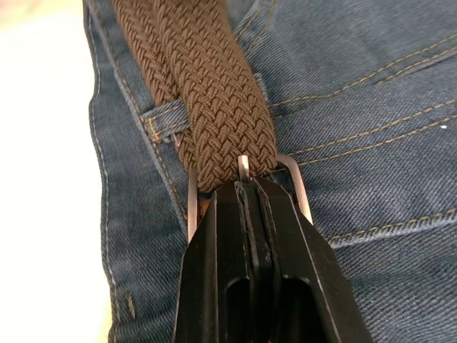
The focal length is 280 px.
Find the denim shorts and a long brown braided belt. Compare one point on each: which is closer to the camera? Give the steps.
Denim shorts: pixel (355, 75), depth ≈ 13.0 cm
Long brown braided belt: pixel (189, 57), depth ≈ 10.3 cm
Comparison: 10.3 < 13.0
Answer: long brown braided belt
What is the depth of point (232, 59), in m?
0.105
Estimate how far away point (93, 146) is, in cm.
13.2
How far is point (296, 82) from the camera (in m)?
0.132
